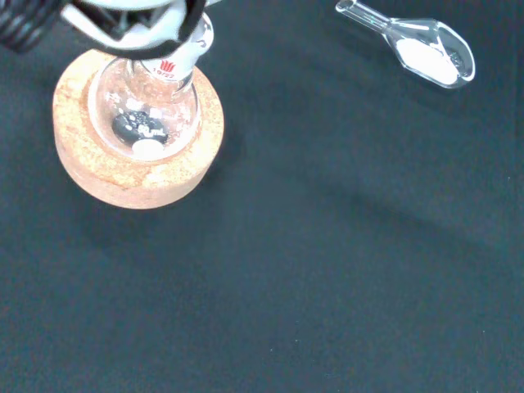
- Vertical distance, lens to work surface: 24.6cm.
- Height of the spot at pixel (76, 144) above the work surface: 3.0cm.
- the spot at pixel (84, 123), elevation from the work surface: 3.1cm.
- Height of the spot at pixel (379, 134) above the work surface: 0.0cm.
